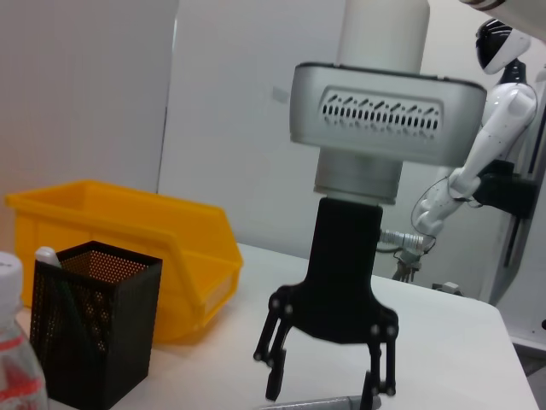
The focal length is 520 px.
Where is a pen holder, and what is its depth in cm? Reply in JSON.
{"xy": [94, 303], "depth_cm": 38.2}
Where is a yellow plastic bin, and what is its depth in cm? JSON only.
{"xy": [186, 234], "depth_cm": 61.4}
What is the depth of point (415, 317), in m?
0.695
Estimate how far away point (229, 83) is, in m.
0.889
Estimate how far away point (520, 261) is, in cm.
201.5
